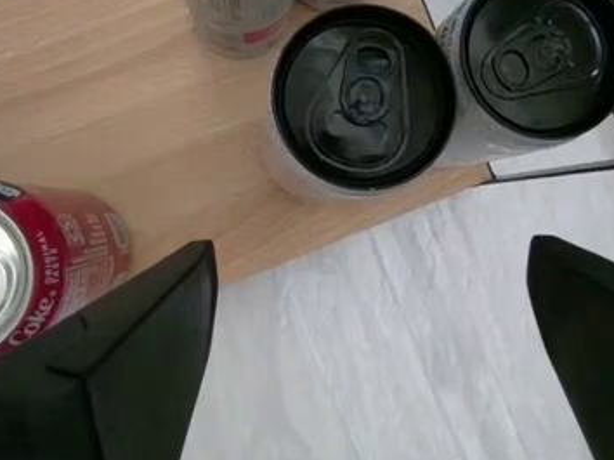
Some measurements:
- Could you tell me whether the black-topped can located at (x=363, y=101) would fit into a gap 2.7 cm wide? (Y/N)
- N
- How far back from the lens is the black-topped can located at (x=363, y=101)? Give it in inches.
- 6.3 in
